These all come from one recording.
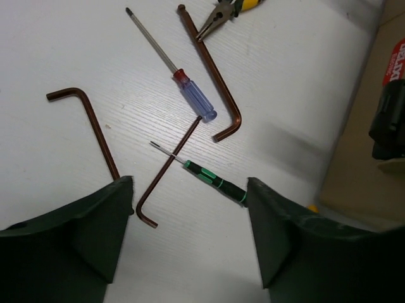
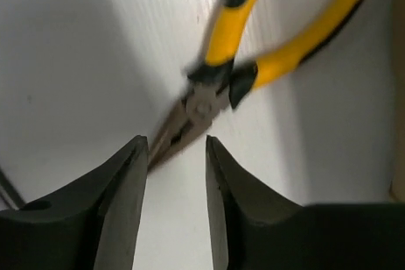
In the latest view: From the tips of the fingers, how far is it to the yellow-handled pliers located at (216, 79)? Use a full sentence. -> Distance from the claw tips to the yellow-handled pliers located at (216, 79) is estimated at 4.4 cm.
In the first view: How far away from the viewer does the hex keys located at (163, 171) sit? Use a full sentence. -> The distance between the lens and the hex keys located at (163, 171) is 30.0 cm.
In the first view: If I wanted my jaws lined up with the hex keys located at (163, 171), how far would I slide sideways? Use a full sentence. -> The lateral move that lines the hand up with the hex keys located at (163, 171) is 3.6 cm left.
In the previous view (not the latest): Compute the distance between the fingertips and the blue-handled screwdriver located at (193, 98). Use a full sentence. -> Measured from the fingertips, the blue-handled screwdriver located at (193, 98) is 17.9 cm away.
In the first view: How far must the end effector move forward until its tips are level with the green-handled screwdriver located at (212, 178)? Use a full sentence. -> The approach-axis offset between the TCP and the green-handled screwdriver located at (212, 178) is 8.8 cm.
